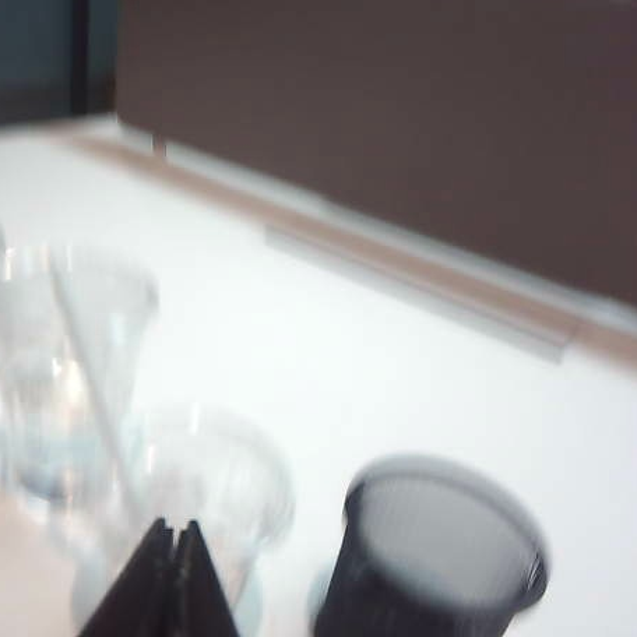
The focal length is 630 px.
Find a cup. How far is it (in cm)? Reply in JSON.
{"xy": [442, 559], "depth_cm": 29.7}
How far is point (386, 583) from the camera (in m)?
0.26
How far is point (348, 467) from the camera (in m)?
0.46
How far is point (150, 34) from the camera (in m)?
0.99
